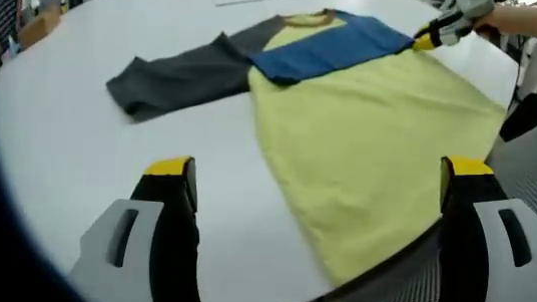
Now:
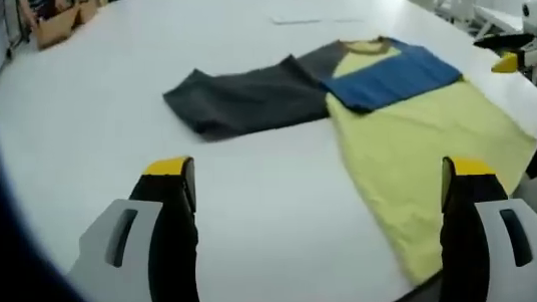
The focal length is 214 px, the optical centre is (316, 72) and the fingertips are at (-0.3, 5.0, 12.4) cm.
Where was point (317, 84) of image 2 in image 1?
[243, 59]
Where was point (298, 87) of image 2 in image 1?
[225, 64]
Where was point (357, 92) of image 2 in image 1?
[282, 64]
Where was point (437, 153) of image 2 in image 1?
[378, 126]
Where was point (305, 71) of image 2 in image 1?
[234, 47]
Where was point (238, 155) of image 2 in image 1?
[163, 132]
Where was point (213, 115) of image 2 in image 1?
[145, 97]
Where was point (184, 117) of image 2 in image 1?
[121, 102]
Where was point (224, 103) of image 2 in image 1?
[156, 85]
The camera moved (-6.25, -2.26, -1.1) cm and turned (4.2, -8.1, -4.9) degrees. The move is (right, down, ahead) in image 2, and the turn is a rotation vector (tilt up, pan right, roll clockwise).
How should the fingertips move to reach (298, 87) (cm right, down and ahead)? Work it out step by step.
Match in image 1: (225, 64)
Lens distortion: too large to triangulate
Estimated depth ~ 31.8 cm
Right of the camera ~ -2.7 cm
Down from the camera ~ 2.4 cm
Offset = (right, down, depth) - fingertips = (-2.7, 2.4, 31.8) - (-0.3, 5.0, 12.4) = (-2.4, -2.6, 19.4) cm
Between the fingers? no
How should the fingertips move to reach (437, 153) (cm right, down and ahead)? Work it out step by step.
Match in image 1: (378, 126)
Lens distortion: too large to triangulate
Estimated depth ~ 23.7 cm
Right of the camera ~ 16.2 cm
Down from the camera ~ 10.8 cm
Offset = (right, down, depth) - fingertips = (16.2, 10.8, 23.7) - (-0.3, 5.0, 12.4) = (16.5, 5.8, 11.3) cm
Between the fingers? no
